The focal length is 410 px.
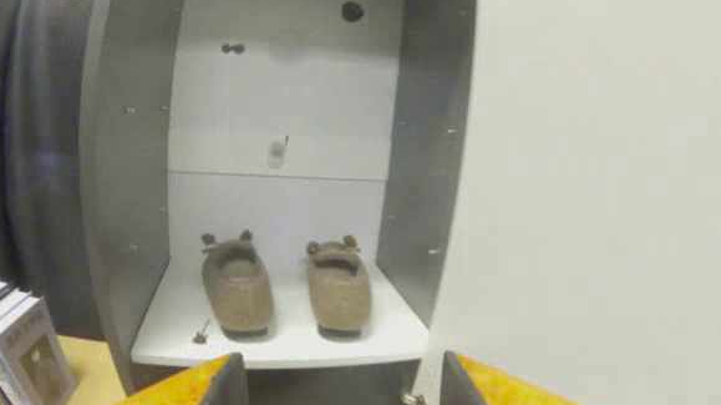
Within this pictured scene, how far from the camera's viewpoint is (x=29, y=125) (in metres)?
0.64

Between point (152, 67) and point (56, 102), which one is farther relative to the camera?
point (56, 102)

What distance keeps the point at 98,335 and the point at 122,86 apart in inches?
29.24

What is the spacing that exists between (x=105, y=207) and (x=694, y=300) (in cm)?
44.1

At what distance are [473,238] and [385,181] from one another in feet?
0.99

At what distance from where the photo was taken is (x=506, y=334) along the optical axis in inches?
12.37

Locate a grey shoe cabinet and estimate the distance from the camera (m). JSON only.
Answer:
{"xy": [118, 148], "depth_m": 0.349}

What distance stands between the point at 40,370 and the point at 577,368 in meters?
0.73

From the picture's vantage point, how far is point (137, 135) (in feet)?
1.34

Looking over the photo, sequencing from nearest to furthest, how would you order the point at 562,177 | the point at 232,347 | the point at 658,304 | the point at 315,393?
the point at 658,304, the point at 562,177, the point at 232,347, the point at 315,393

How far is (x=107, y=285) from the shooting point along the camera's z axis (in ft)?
1.01

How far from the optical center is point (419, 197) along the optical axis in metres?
0.52

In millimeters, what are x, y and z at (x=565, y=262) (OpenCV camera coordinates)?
(144, 48, 259)

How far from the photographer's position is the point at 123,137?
363 mm

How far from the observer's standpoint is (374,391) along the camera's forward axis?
1.940 feet

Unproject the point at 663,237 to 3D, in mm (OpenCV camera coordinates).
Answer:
(171, 23, 184)

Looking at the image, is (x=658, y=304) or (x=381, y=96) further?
(x=381, y=96)

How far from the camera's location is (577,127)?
254 millimetres
